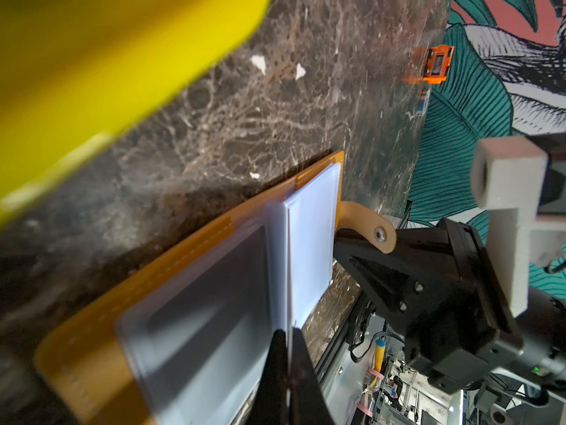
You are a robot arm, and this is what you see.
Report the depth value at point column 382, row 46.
~185 millimeters

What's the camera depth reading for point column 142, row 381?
~68 millimeters

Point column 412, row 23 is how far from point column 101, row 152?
~300 millimeters

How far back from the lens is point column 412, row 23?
~235 millimeters

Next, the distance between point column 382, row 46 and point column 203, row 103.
~179 millimeters

